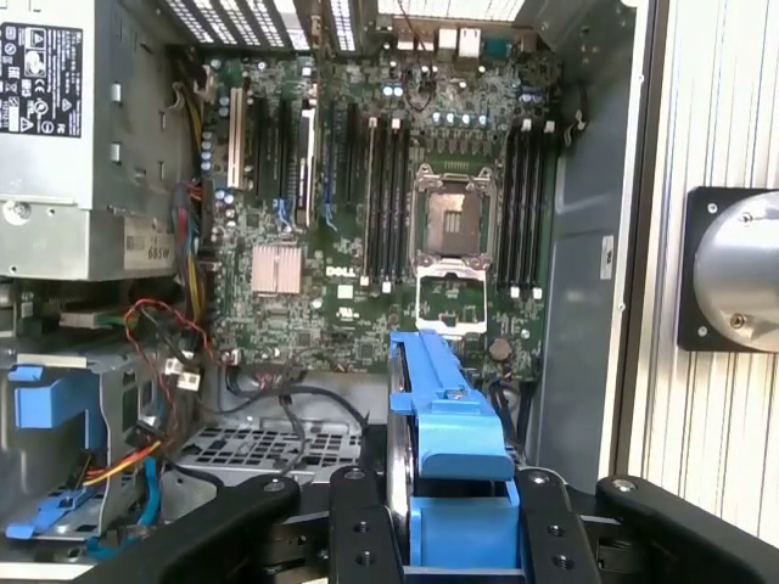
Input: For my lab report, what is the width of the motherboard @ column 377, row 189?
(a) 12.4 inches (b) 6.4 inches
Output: a
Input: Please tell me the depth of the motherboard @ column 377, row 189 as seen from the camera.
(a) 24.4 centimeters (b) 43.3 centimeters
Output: b
